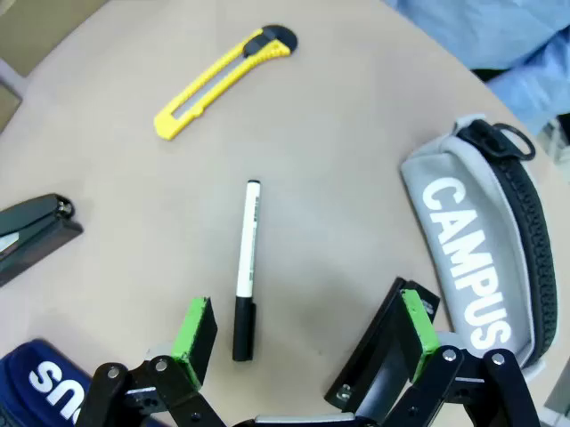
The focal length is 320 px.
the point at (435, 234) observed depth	0.247m
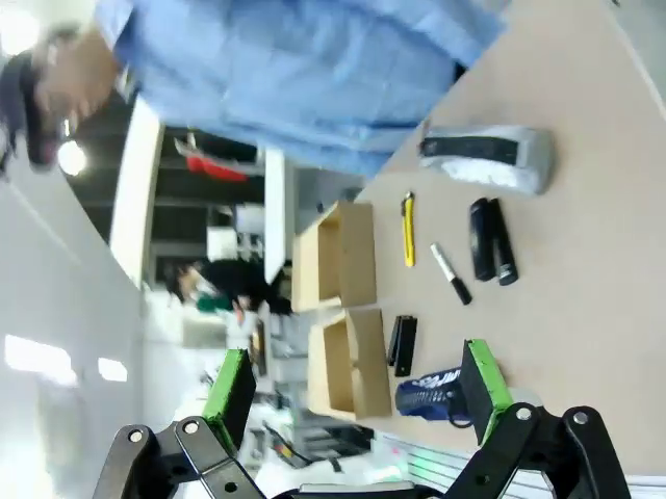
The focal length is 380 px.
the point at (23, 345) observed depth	1.940m
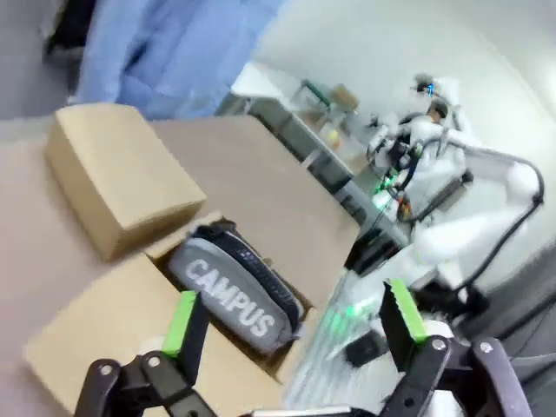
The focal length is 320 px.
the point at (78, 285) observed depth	0.358m
